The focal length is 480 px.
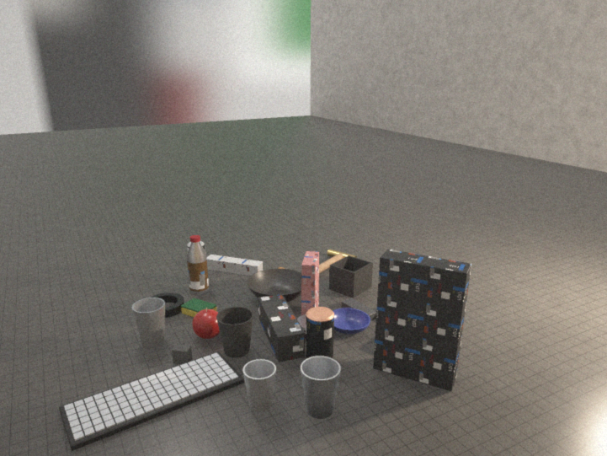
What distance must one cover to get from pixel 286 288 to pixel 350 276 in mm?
207

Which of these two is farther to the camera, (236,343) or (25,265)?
(25,265)

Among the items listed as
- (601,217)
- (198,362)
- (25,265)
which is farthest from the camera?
(601,217)

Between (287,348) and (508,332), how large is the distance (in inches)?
23.39

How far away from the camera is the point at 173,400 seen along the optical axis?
97.9cm

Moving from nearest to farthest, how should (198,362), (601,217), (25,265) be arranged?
(198,362) < (25,265) < (601,217)

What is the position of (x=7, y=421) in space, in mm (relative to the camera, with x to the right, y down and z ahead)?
(-590, 387, 940)

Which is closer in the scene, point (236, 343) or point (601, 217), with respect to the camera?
point (236, 343)

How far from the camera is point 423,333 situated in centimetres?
103.0

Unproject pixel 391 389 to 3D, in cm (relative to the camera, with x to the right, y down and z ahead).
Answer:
(19.0, 35.3, 104.5)

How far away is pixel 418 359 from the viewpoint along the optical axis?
1.054 metres

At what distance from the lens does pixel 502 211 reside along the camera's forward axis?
2293 millimetres

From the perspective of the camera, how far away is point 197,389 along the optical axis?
101.7cm

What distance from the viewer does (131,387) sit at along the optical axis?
3.357ft

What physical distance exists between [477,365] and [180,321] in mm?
772

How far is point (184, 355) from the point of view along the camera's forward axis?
1.116 metres

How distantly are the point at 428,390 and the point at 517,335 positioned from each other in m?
0.366

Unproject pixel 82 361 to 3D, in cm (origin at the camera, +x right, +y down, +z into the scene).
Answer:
(-53.1, 31.9, 113.5)

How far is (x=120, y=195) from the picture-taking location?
254.0 cm

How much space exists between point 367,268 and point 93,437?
87.5 centimetres

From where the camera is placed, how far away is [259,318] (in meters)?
1.314

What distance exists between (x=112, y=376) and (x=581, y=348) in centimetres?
113.2
